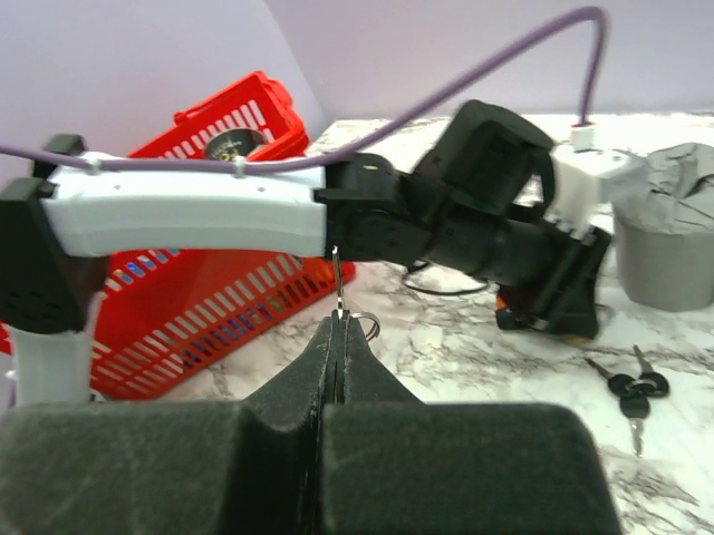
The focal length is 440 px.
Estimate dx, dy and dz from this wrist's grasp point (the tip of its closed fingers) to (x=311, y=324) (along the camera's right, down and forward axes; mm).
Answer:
(-60, 56, 454)

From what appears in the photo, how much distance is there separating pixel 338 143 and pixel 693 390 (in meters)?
0.778

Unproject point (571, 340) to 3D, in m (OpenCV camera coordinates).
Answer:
(0.211, 0.070, 0.435)

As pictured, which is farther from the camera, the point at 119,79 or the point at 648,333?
the point at 119,79

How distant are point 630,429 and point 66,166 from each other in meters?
0.474

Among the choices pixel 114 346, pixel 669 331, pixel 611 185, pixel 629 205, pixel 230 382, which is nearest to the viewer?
pixel 611 185

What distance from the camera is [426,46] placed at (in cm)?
75.6

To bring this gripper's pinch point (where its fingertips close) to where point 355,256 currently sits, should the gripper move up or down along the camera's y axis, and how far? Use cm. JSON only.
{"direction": "up", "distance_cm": 2.9}

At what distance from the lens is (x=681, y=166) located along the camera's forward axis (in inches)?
14.57

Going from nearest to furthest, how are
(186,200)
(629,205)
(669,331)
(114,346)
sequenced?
(186,200) < (629,205) < (669,331) < (114,346)

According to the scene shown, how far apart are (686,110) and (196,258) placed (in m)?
0.668

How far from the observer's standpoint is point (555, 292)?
0.364 m

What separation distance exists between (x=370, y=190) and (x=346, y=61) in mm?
703

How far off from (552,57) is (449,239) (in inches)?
19.12

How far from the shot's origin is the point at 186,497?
3.0cm

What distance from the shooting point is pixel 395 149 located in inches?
32.82

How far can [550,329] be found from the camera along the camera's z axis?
377mm

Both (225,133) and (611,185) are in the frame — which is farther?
(225,133)

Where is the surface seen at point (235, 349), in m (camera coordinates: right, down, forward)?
(-0.179, 0.115, 0.631)

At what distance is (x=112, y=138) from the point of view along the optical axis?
2.445ft

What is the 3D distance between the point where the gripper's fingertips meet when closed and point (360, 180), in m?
0.178

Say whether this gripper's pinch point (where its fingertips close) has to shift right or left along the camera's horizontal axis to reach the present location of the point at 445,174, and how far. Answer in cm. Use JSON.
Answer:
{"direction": "right", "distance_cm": 6.4}

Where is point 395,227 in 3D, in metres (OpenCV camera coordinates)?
(0.025, -0.029, 0.305)

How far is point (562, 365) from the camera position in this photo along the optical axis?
0.422 metres

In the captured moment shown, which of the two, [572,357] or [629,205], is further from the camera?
[572,357]

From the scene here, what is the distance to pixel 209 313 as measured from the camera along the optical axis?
1.858 ft

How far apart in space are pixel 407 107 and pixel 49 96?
24.54 inches
